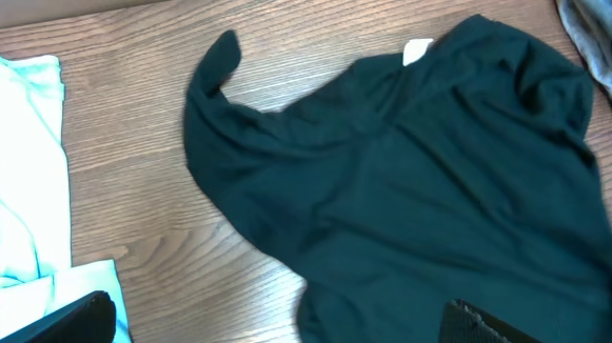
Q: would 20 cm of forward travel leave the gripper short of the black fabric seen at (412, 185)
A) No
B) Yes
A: B
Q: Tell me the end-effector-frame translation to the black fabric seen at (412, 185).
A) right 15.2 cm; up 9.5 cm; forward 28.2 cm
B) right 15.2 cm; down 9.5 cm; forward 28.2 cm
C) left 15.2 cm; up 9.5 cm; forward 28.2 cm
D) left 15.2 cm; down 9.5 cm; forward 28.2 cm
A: B
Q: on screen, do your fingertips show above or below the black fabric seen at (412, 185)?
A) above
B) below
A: B
